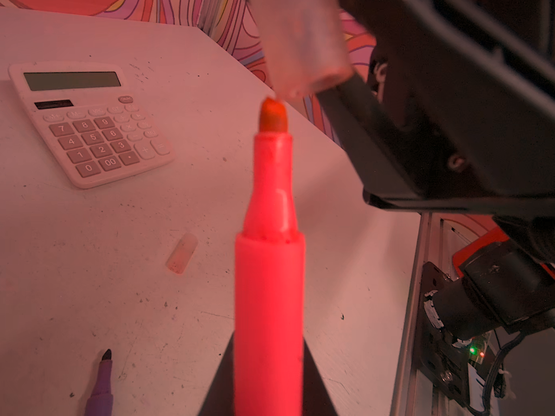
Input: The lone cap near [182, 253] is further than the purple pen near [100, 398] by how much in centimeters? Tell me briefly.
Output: It's 9.9 centimetres deeper.
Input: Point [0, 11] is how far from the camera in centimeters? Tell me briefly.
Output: About 35.2 centimetres.
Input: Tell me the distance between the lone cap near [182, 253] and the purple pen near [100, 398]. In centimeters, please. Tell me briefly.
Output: About 12.2 centimetres, straight-line.
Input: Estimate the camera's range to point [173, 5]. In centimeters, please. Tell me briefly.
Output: 61.9 centimetres.
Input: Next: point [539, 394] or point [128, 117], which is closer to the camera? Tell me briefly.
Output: The nearer one is point [128, 117].
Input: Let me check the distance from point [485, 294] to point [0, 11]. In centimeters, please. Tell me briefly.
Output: I'd say 71.8 centimetres.
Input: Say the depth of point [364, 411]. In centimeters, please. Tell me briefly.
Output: It's 26.7 centimetres away.
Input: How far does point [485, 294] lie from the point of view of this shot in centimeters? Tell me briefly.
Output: Roughly 31.6 centimetres.
